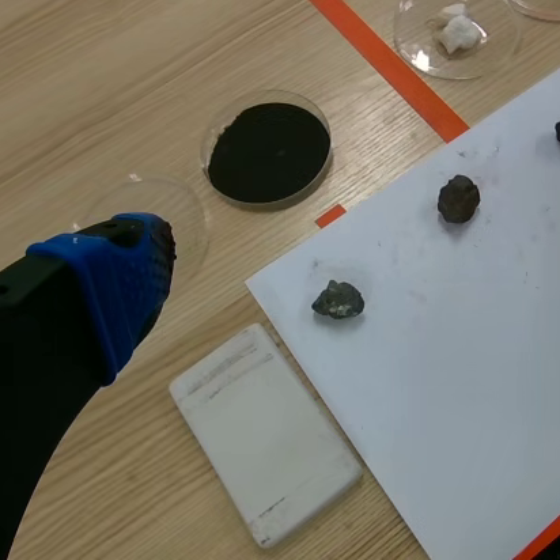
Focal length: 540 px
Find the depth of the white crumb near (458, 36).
37 cm

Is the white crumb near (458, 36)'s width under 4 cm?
Yes

